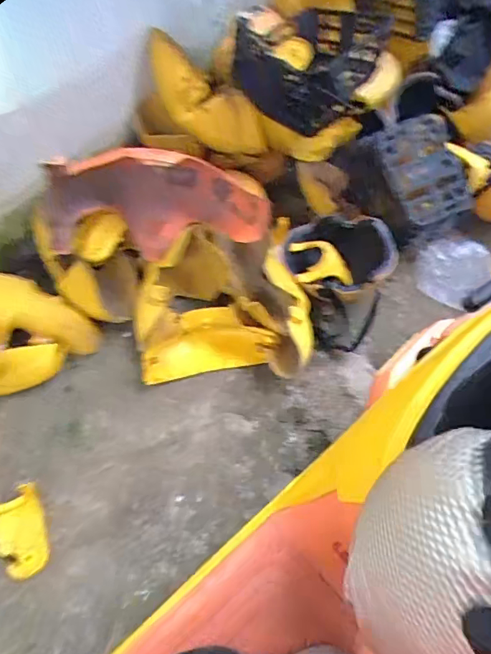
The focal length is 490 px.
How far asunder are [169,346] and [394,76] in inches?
40.09

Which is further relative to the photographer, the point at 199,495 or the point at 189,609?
the point at 199,495

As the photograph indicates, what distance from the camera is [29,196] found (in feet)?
3.531

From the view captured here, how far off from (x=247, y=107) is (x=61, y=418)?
2.719ft

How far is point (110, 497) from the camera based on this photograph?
3.353 feet

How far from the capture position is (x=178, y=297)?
1.273m

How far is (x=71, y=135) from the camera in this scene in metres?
1.307

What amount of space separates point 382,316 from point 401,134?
484mm

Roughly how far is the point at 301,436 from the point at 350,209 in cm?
63.4

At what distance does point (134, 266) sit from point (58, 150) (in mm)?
439

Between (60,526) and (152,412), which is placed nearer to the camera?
(60,526)

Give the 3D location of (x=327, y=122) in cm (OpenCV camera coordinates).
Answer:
(21.0, -52.5, 125.5)

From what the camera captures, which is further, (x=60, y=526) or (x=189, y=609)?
(x=60, y=526)

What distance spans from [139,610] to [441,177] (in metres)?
1.220

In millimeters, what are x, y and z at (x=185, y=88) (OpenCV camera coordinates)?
(-136, -547, 1120)

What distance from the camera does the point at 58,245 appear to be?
1.068 meters

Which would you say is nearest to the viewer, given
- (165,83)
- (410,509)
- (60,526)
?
(410,509)

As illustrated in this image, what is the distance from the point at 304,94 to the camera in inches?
44.91

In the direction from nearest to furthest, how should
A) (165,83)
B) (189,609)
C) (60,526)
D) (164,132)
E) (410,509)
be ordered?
(410,509), (189,609), (60,526), (165,83), (164,132)

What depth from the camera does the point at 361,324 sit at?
4.147 ft

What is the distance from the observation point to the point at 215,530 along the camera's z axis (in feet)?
3.328

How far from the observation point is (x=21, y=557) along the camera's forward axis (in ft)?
3.130

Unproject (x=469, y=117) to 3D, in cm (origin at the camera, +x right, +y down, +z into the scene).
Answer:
(67.9, -63.6, 148.3)
